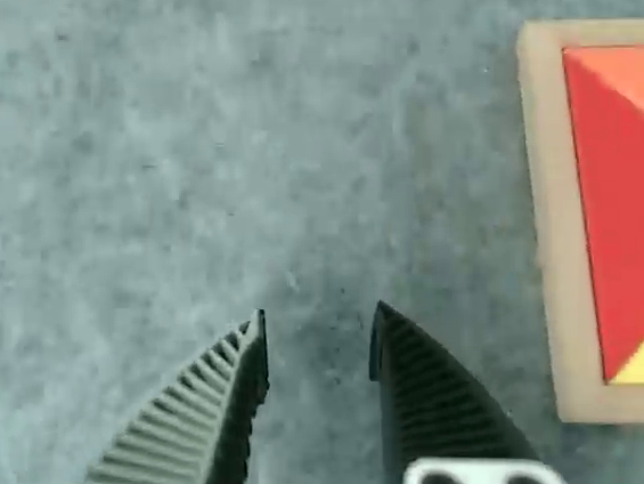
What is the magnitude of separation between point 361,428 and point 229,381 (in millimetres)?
48

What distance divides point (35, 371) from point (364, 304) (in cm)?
8.7

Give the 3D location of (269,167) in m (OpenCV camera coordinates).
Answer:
(-0.014, -0.020, 0.142)

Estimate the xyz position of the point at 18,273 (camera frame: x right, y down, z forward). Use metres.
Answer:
(-0.081, 0.008, 0.138)

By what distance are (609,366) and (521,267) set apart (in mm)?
31

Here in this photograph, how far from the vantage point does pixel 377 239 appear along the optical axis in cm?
14.0

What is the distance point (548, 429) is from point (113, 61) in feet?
0.502

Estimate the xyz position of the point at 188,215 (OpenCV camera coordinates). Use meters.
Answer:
(-0.036, -0.007, 0.140)

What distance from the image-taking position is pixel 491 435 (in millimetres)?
86

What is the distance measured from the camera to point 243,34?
147 millimetres

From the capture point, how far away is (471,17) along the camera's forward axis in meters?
0.150

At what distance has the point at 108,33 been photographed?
0.147 metres

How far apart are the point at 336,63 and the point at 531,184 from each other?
6.3 centimetres

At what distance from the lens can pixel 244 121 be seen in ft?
0.472

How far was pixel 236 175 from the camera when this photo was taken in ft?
0.464

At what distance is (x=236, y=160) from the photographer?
0.142 m

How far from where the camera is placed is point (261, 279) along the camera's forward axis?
138 mm

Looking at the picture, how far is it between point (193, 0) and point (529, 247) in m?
0.116
